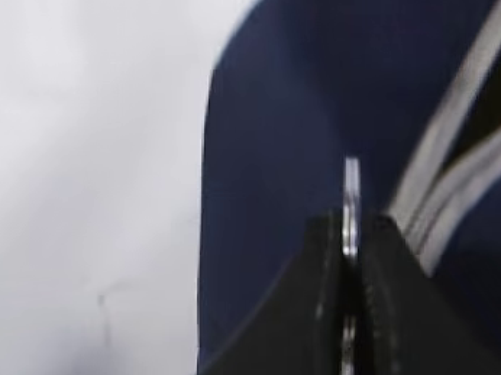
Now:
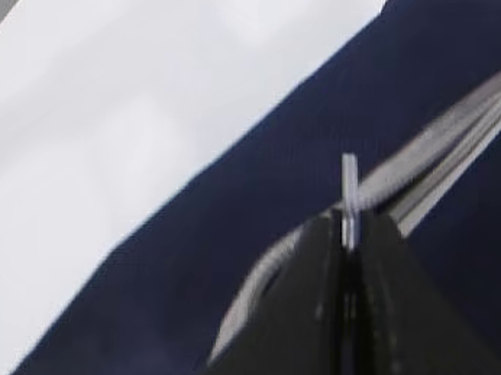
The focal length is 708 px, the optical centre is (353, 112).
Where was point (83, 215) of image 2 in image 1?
[43, 35]
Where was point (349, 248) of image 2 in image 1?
on the gripper
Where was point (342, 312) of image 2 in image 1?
on the gripper
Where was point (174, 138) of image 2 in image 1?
out of view
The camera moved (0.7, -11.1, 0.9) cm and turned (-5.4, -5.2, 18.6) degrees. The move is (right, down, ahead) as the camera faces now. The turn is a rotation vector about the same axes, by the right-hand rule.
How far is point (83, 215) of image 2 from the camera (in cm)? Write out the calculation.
Match in image 1: (43, 35)
Lens distortion: small
Without the rotation = (43, 35) rotated by (5.4, 5.2, -18.6) degrees = (95, 62)
Shift in y = 62 − 215 = -153 px
Pixels from centre = 62 − 112 = -50 px
Depth = (focal length × move down − pixels from centre × move ahead) ÷ shift = (708 × (-11.1) − (-50) × 0.9) ÷ (-153) = (-7858.8 − (-45)) ÷ (-153) = -7813.8 ÷ (-153) = 51.1 cm
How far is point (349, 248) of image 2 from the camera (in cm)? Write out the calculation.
Match in image 1: it moves with the camera, so can't triangulate
Depth ≈ 10.3 cm
